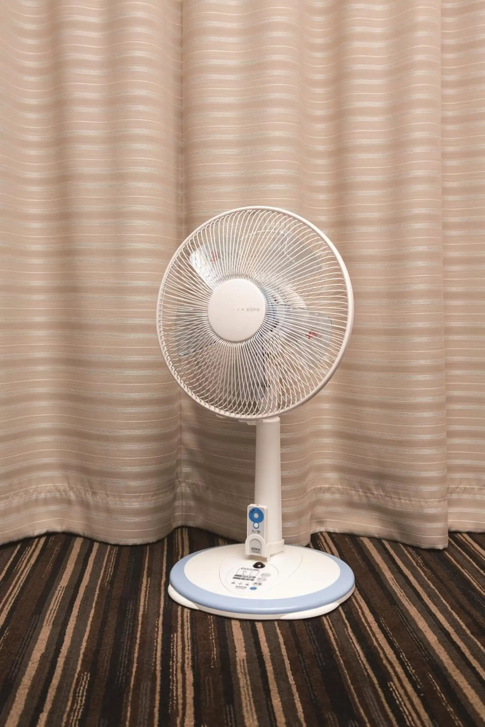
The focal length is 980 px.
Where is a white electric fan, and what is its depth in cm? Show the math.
Pixel: (256, 372)
Edges: (253, 209), (262, 616)
Size in the image = sqrt((262 - 253)**2 + (616 - 209)**2) = 407 px
Real size ~ 70.9 cm
Distance from the camera = focal length * real size / size in the image = 980 * 70.9 / 407 = 170.7 cm
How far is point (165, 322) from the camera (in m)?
1.784
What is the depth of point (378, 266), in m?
2.005
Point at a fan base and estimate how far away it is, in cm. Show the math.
Pixel: (262, 582)
Edges: (170, 582), (353, 584)
Size in the image = sqrt((353 - 170)**2 + (584 - 582)**2) = 183 px
Real size ~ 32.1 cm
Distance from the camera = focal length * real size / size in the image = 980 * 32.1 / 183 = 171.9 cm
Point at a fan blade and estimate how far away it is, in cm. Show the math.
Pixel: (307, 332)
Edges: (286, 306), (324, 354)
Size in the image = sqrt((324 - 286)**2 + (354 - 306)**2) = 61 px
Real size ~ 10.5 cm
Distance from the camera = focal length * real size / size in the image = 980 * 10.5 / 61 = 168.7 cm
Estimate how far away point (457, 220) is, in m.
2.058
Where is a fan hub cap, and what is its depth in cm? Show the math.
Pixel: (236, 310)
Edges: (228, 340), (244, 279)
Size in the image = sqrt((244 - 228)**2 + (340 - 279)**2) = 63 px
Real size ~ 10.7 cm
Distance from the camera = focal length * real size / size in the image = 980 * 10.7 / 63 = 166.4 cm
